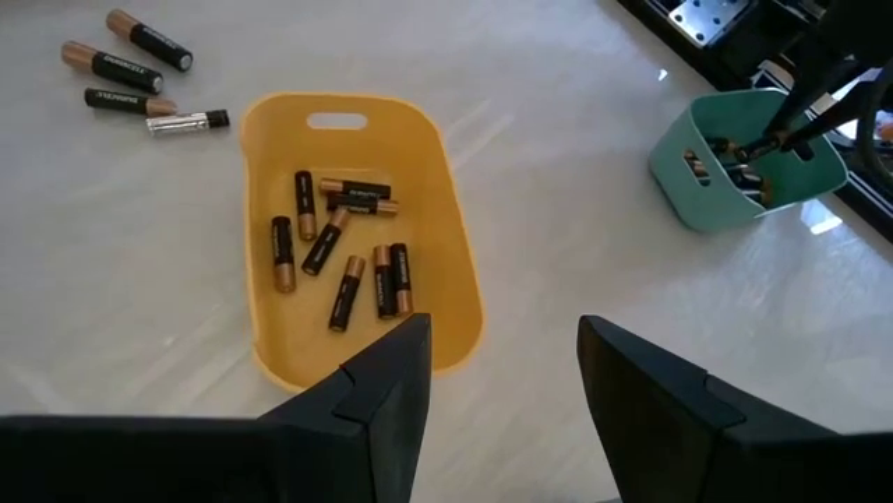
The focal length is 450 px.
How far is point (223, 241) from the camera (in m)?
0.250
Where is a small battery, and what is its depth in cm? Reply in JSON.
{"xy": [339, 319], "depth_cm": 24.4}
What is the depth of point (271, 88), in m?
0.301
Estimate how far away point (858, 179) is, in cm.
45.7
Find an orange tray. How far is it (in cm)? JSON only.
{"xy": [385, 151], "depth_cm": 28.6}
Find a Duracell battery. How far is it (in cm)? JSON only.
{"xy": [88, 60], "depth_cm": 25.7}
